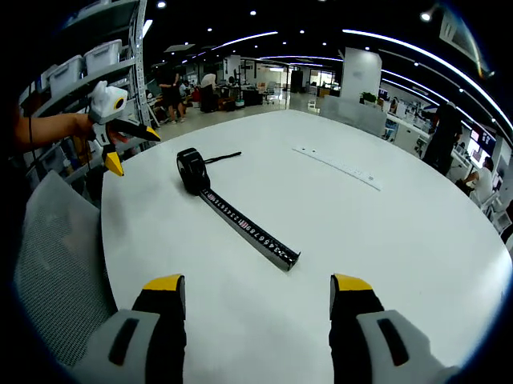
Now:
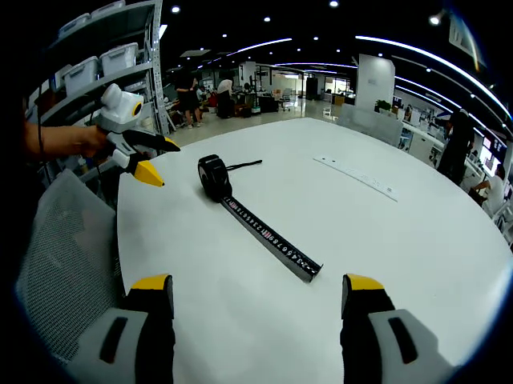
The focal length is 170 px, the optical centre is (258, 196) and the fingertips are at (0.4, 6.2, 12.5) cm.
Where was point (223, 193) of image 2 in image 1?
[201, 185]
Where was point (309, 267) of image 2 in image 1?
[286, 255]
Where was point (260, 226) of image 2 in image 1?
[237, 216]
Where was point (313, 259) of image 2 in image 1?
[290, 248]
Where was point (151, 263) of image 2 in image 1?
[136, 261]
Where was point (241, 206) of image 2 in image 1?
[219, 197]
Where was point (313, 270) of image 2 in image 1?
[290, 258]
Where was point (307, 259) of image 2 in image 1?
[284, 248]
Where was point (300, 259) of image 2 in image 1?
[277, 248]
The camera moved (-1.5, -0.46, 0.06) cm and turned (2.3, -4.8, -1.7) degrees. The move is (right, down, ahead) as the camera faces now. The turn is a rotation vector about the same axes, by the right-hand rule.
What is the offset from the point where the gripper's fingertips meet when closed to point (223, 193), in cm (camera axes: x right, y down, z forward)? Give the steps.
Match in image 1: (201, 185)
Lens distortion: small
Corrected for the turn = (201, 185) rotated by (-2.3, 4.8, 1.7) degrees = (217, 191)
Parallax in x = 217 - 223 = -6 px, too small to triangulate
Depth ~ 34.4 cm
Right of the camera ~ -7.2 cm
Down from the camera ~ -0.8 cm
Offset = (right, down, depth) - fingertips = (-7.2, -0.8, 34.4) - (0.4, 6.2, 12.5) = (-7.6, -7.0, 21.9) cm
Would closing now pinch that exact spot? no
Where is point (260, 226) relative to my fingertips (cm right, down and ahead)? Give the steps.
Match in image 1: (237, 216)
Lens distortion: small
Corrected for the turn = (237, 216) rotated by (-2.3, 4.8, 1.7) degrees = (251, 222)
Parallax in x = 251 - 260 = -9 px, too small to triangulate
Depth ~ 28.8 cm
Right of the camera = (x - centre x) * depth / focal length = (260 - 258) * 28.8 / 170 = 0.3 cm
Down from the camera = (y - centre y) * depth / focal length = (226 - 196) * 28.8 / 170 = 5.1 cm
Offset = (right, down, depth) - fingertips = (0.3, 5.1, 28.8) - (0.4, 6.2, 12.5) = (-0.1, -1.1, 16.3) cm
Would closing now pinch that exact spot? no
